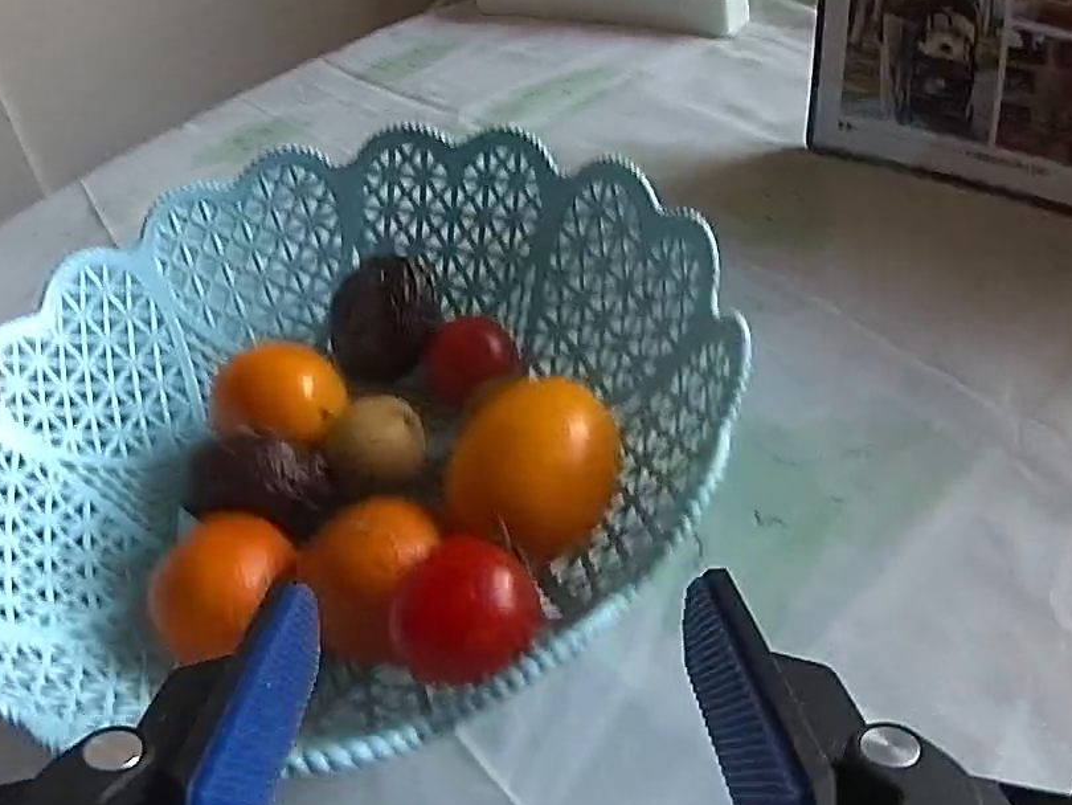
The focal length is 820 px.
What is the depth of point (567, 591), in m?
0.171
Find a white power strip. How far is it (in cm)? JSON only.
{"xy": [674, 0], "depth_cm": 44.4}
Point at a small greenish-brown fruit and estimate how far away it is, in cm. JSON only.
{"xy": [379, 442], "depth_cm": 20.6}
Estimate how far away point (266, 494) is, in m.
0.189
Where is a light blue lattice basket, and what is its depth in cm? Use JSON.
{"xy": [41, 532], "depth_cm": 20.3}
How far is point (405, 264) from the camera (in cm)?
24.4
